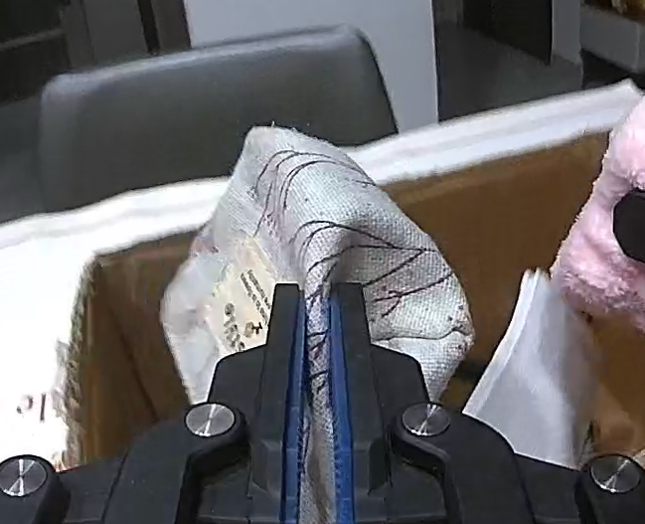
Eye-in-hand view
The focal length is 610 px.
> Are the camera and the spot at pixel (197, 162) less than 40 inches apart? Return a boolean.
True
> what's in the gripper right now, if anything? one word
fabric
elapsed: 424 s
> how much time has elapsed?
424 s
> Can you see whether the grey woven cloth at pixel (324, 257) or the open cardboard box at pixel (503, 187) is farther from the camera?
open cardboard box
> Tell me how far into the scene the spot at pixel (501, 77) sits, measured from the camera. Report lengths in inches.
105.0
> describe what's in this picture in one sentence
A black gripper with blue-lined jaws pinches a pale woven fabric item with dark branching lines above an open cardboard box, with a fuzzy pink item at the right and a grey chair behind.
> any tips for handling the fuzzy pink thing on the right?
grip gently, it looks soft
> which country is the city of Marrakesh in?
Morocco
